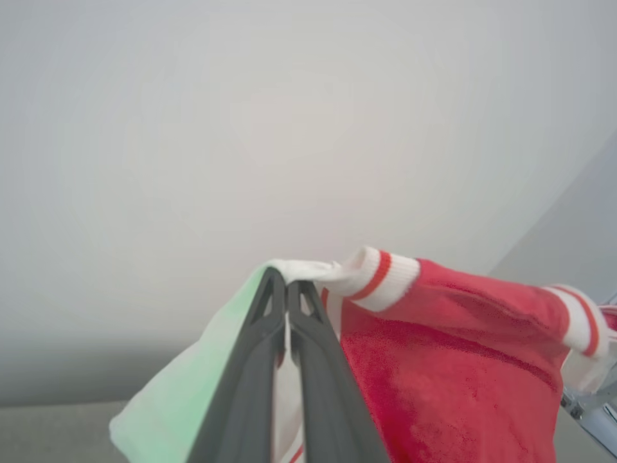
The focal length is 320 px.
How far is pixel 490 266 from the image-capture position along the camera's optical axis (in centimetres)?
56.3

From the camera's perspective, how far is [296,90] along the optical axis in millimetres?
274

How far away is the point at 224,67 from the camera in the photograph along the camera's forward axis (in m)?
0.243

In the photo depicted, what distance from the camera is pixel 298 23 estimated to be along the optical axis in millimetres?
243

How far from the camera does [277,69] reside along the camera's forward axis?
0.259 m

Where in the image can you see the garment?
[446,360]

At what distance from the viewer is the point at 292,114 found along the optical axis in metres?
0.286

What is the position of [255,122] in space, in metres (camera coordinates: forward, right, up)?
(0.278, -0.048, 0.098)

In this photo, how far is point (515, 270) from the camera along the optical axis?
0.598 metres

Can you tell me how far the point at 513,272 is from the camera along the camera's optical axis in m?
0.603

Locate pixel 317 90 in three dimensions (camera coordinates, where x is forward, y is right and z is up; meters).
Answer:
(0.281, 0.008, 0.127)
